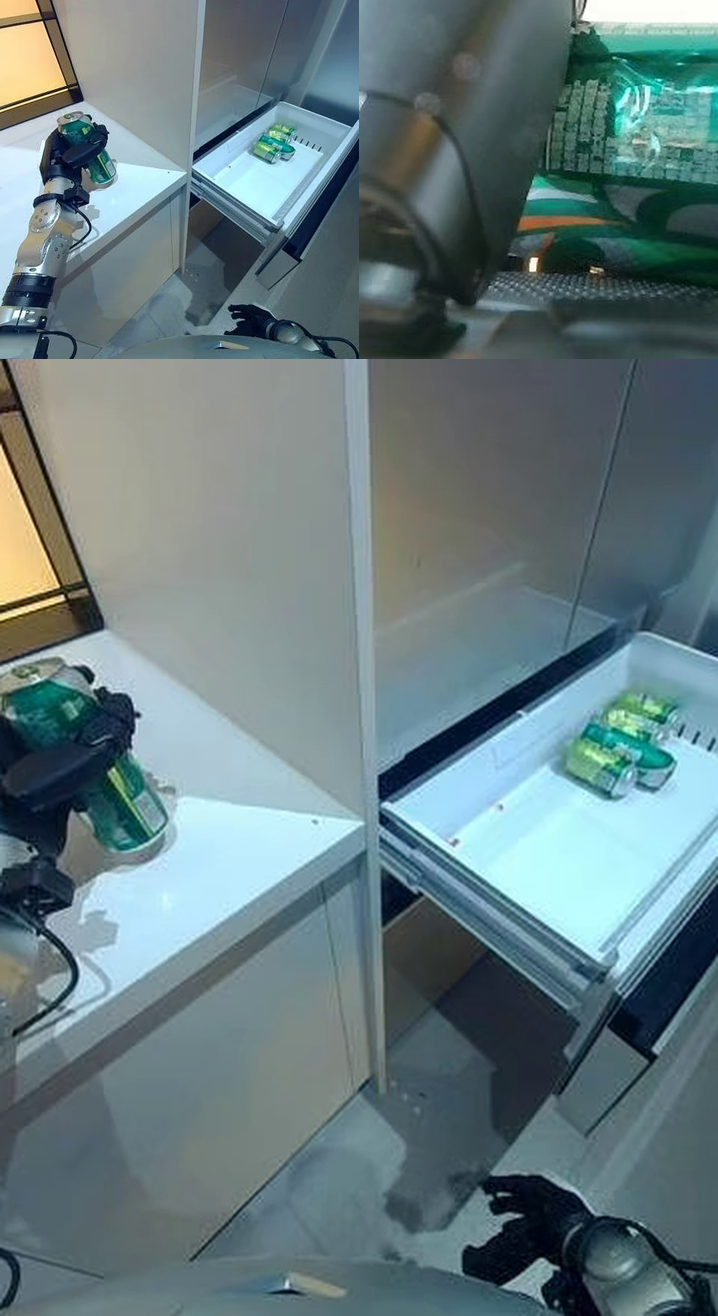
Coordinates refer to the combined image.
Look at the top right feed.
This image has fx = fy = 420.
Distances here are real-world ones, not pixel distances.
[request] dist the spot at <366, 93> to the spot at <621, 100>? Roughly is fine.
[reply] About 4 centimeters apart.
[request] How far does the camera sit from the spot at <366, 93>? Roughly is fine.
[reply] The depth is 5 centimeters.
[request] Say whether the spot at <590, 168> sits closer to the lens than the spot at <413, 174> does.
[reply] Nope
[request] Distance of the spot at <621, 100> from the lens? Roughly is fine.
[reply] 7 centimeters or so.
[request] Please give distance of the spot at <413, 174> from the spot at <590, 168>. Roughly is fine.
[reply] 3 centimeters
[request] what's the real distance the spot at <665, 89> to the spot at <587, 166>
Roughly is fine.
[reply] About 2 centimeters.
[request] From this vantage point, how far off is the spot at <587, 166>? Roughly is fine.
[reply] Maybe 7 centimeters.
